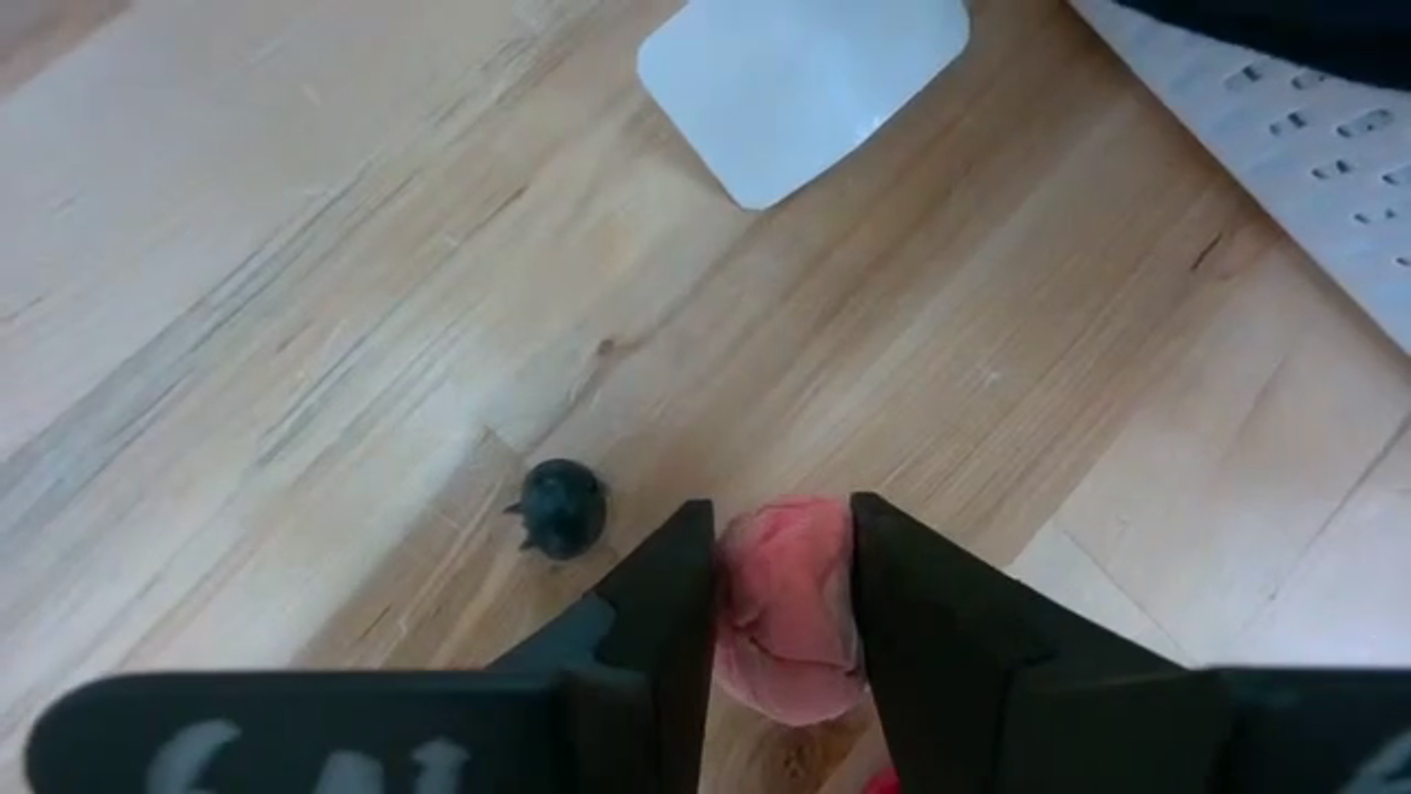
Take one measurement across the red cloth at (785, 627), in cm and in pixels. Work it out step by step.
Real span ≈ 3.2 cm
Opposite edges: (775, 501), (794, 725)
Apparent span = √((794 − 775)² + (725 − 501)²) = 225 px
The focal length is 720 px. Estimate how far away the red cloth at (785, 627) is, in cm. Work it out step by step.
Distance from the camera = focal length × real span ÷ apparent span = 720 × 3.2 ÷ 225 = 10.2 cm
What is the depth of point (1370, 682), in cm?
3.5
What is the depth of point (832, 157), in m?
0.125
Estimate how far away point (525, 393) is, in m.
0.123
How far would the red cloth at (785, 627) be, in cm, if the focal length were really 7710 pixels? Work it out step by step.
Distance from the camera = focal length × real span ÷ apparent span = 7710 × 3.2 ÷ 225 = 109.7 cm
